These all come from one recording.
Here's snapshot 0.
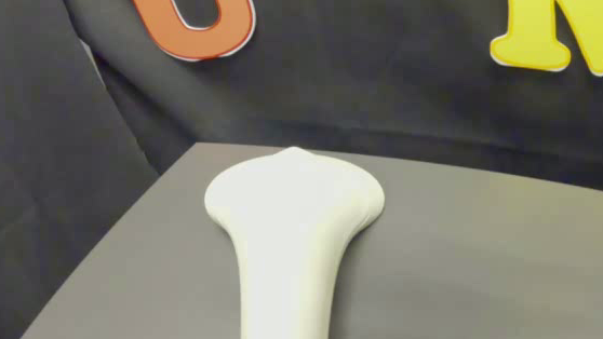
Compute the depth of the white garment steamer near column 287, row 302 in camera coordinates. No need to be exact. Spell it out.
Fourteen centimetres.
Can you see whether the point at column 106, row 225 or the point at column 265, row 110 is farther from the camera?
The point at column 106, row 225.
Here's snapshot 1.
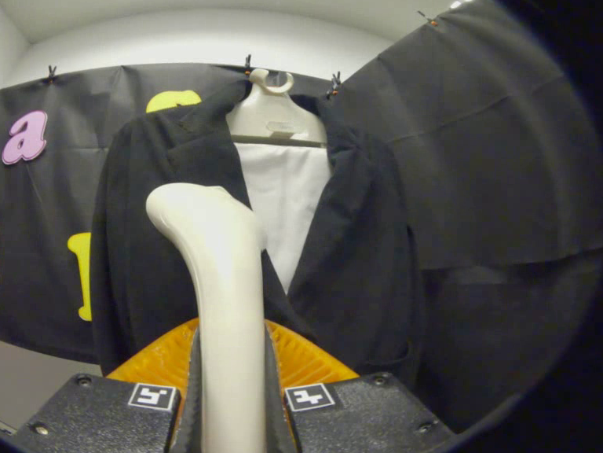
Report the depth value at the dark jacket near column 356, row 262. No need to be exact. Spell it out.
Twenty-eight centimetres.
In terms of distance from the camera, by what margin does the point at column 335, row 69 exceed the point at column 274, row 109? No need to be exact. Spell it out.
Sixty-nine centimetres.
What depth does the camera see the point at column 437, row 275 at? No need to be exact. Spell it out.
Fifty-six centimetres.
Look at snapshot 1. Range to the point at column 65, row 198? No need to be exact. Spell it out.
Forty-nine centimetres.
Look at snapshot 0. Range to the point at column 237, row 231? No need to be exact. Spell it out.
Nineteen centimetres.
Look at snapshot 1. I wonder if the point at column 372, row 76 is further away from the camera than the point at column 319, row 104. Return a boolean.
True
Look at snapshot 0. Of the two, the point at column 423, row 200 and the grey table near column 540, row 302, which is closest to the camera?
The grey table near column 540, row 302.
